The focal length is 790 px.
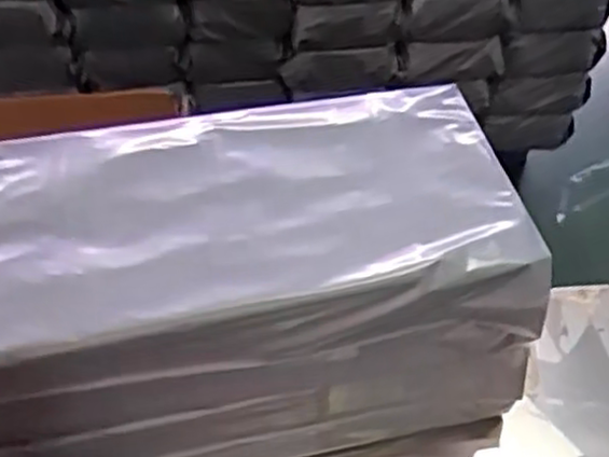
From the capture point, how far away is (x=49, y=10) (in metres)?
1.550

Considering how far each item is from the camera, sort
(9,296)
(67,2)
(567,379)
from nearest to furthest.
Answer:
(9,296), (567,379), (67,2)

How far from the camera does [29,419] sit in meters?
0.550

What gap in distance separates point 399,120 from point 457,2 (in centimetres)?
106.1

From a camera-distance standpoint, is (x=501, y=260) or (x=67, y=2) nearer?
(x=501, y=260)

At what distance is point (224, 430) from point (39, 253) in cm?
20.1

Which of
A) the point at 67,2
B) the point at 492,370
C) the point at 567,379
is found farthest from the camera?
the point at 67,2

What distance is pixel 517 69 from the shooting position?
1811mm

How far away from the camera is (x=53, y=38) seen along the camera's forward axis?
1596mm

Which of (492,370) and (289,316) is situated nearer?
(289,316)

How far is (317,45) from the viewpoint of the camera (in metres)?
1.658

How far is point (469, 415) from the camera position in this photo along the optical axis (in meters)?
0.686

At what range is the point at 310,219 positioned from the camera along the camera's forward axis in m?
0.580

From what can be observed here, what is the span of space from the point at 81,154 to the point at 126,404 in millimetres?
200

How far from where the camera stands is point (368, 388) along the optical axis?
24.71 inches

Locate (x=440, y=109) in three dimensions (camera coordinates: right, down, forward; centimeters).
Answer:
(11.2, -9.7, 66.8)

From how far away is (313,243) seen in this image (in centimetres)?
56.4

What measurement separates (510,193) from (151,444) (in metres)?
0.336

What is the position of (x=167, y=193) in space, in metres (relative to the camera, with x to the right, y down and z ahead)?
(-0.103, -0.026, 0.598)

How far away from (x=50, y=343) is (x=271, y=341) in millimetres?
148

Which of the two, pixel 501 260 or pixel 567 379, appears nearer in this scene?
pixel 501 260

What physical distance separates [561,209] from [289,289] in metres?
1.667

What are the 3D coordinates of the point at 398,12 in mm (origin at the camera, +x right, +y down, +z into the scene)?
(186, -429, 1627)
